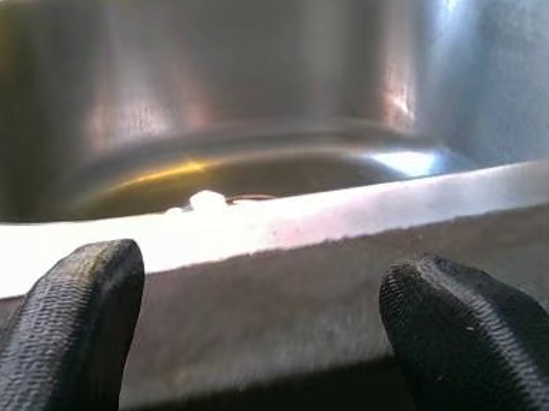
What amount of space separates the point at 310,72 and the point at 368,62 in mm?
60

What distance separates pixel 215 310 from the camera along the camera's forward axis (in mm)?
120

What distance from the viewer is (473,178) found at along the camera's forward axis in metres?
0.172

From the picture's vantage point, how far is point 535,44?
0.463m

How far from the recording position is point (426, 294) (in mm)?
91

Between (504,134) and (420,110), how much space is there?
0.318ft

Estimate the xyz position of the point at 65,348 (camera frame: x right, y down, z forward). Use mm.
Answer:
(-24, 17, 65)

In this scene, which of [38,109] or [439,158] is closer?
[38,109]

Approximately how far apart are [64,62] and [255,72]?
0.640ft

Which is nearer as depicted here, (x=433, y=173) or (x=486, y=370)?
(x=486, y=370)

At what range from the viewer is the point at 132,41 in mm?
549

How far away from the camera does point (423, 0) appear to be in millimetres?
542

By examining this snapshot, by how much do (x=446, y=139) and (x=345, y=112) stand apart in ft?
0.354

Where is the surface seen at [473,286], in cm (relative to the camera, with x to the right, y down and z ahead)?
(2.8, 1.2, 8.5)

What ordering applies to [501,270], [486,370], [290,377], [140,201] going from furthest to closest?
[140,201], [501,270], [290,377], [486,370]

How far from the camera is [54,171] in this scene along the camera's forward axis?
50.8cm

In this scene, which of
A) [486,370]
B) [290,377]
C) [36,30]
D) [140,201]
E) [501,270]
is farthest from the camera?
[140,201]

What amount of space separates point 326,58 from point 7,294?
0.518 metres

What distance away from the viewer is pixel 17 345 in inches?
2.55

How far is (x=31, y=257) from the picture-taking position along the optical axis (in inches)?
5.31

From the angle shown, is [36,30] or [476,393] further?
[36,30]

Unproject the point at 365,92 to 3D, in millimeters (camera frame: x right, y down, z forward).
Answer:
(92, -116, 603)

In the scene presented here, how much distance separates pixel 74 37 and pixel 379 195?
436mm
